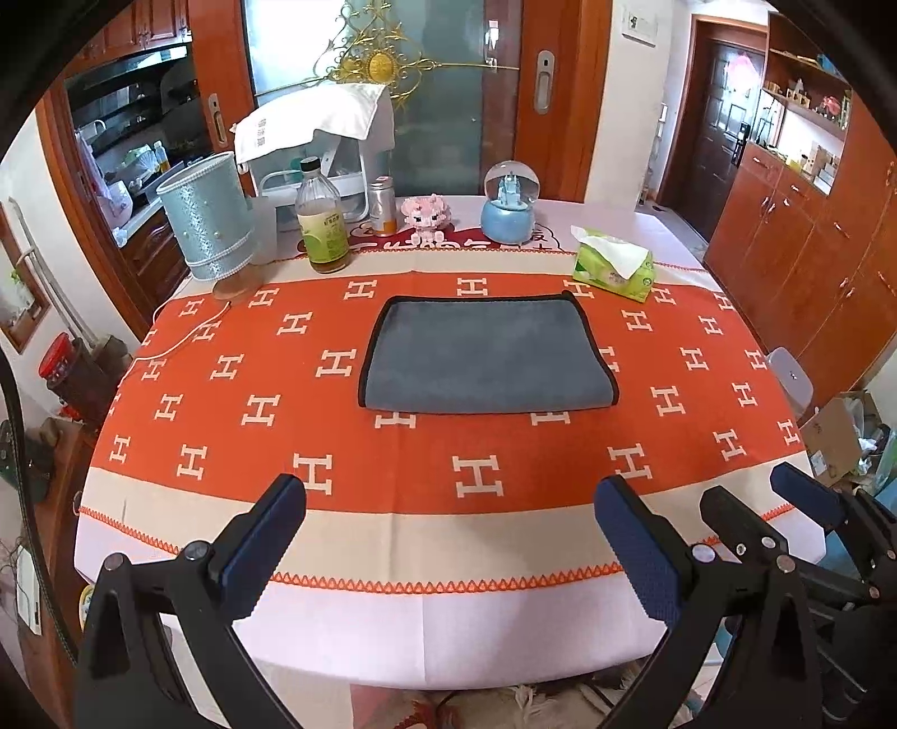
Tell which is farther away: the snow globe @ (512,185) or the bottle @ (319,211).
The snow globe

The green tissue pack @ (593,269) or the grey towel @ (437,355), which one's closer?
The grey towel

